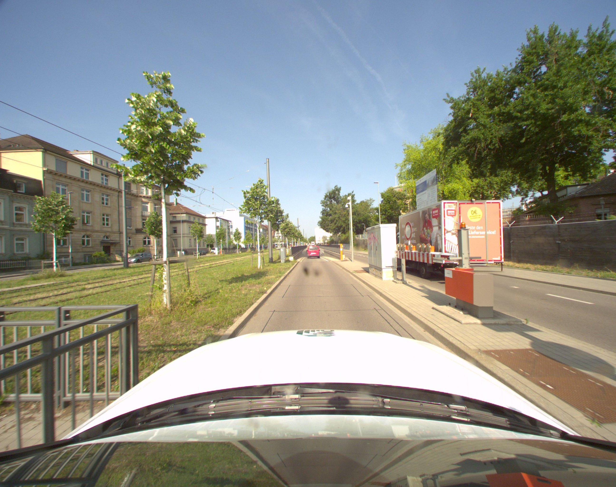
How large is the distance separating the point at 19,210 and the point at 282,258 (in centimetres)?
4023

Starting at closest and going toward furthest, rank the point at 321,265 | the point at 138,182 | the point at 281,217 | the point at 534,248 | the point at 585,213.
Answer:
1. the point at 138,182
2. the point at 534,248
3. the point at 321,265
4. the point at 281,217
5. the point at 585,213

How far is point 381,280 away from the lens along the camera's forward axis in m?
8.95

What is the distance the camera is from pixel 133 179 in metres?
5.37

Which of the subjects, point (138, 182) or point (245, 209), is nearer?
point (138, 182)

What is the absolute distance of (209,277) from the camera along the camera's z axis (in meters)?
12.7

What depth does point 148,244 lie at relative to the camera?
180ft

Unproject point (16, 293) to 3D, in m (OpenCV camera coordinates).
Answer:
(-12.72, 2.18, 9.91)

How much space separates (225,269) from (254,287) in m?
10.1

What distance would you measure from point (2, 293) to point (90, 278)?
5.20 m

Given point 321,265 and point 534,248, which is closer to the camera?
point 534,248

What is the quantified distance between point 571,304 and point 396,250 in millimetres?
4386

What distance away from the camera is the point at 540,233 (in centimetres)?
1180

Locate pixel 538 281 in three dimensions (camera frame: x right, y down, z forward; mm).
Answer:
(8395, 1452, 8550)

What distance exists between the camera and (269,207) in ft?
52.7

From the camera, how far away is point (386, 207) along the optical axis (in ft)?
202

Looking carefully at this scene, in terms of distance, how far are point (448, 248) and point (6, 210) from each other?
45.3 meters

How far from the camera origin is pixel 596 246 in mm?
9502

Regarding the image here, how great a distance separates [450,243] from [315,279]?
5.60 metres

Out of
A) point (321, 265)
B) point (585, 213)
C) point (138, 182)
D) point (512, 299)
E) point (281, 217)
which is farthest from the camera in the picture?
point (585, 213)

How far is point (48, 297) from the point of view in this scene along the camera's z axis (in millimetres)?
8874

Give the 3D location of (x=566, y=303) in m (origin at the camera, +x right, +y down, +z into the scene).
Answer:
(6.35, 1.50, 5.75)
